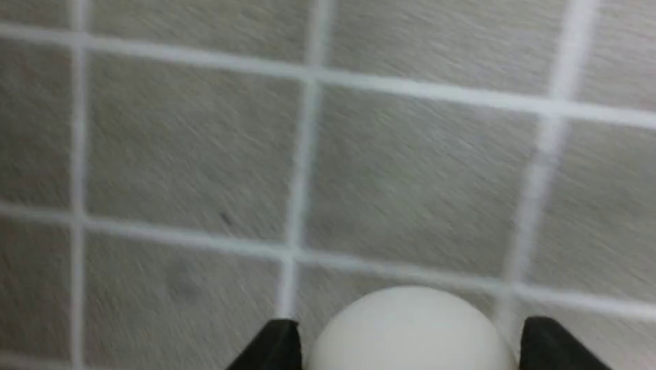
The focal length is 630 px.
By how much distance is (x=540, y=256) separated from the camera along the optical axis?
0.516 feet

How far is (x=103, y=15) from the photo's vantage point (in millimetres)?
158

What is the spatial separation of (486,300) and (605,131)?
0.05 meters

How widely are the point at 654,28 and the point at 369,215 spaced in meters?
0.08

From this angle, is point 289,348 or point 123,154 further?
point 123,154

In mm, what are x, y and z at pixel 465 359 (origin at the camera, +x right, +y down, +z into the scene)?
(21, 27, 97)

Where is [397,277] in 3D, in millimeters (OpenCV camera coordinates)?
(18, 25, 165)

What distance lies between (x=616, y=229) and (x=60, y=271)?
14.7 cm

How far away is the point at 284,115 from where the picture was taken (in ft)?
0.52

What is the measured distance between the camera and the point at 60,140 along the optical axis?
16.8cm

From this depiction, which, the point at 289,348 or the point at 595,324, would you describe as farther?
the point at 595,324

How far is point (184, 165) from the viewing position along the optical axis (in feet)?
0.54

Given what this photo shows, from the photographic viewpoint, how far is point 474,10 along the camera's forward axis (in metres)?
0.14

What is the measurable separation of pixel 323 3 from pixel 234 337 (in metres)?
0.09

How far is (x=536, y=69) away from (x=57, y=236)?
0.13m

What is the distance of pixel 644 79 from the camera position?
0.14 m

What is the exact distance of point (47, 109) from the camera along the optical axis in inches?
6.55

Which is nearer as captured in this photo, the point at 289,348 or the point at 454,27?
the point at 289,348

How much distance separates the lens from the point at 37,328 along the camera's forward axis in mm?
184

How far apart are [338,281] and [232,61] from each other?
6.2 centimetres

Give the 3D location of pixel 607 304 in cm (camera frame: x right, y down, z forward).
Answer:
(7.2, 3.1, 15.8)
